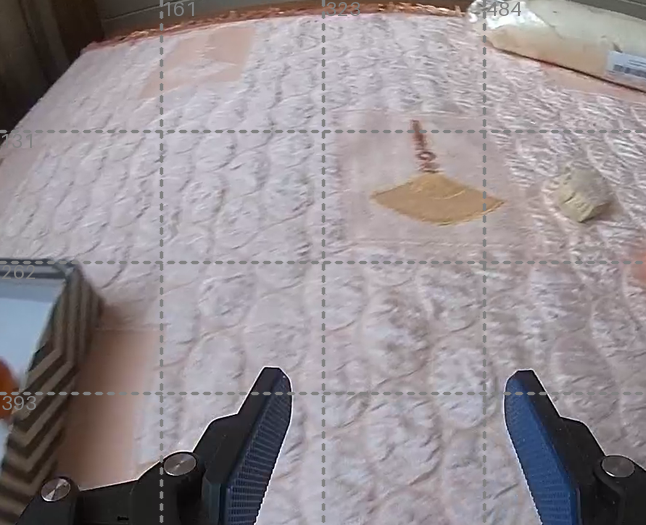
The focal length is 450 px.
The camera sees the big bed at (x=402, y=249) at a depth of 9 inches.
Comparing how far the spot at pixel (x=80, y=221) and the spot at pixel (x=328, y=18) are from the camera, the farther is the spot at pixel (x=328, y=18).
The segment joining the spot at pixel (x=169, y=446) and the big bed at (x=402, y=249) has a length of 6 inches.
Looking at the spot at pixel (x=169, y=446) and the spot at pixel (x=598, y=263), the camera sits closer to the spot at pixel (x=169, y=446).
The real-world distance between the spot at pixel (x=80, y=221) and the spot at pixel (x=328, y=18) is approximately 14 inches.
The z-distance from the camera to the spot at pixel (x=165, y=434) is 7 inches.
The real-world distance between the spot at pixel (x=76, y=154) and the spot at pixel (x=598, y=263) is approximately 15 inches.
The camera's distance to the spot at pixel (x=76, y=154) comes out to 13 inches.
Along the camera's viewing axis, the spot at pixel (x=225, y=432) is 4 inches out.
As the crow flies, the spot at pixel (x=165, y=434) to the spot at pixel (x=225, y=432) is 4 inches.
